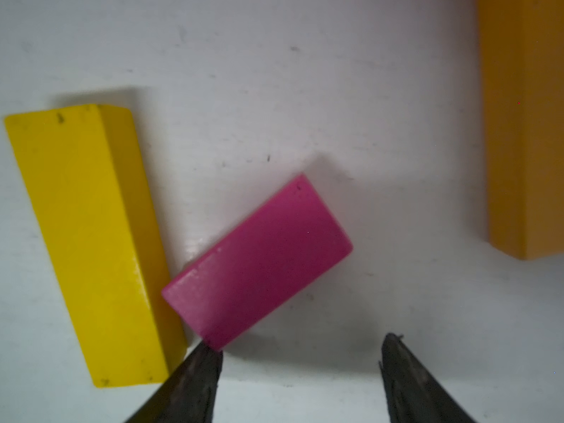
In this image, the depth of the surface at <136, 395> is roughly 10.9 cm.
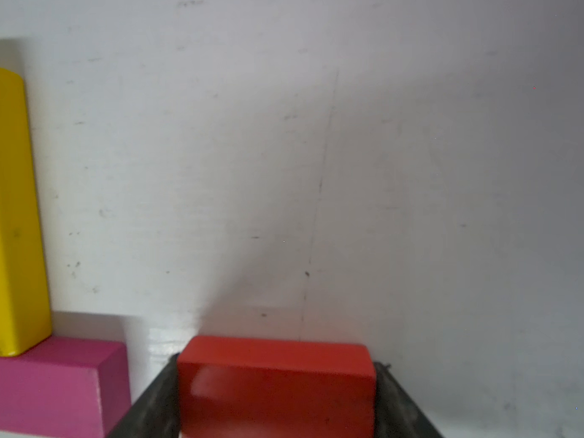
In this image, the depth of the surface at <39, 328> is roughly 9.8 cm.
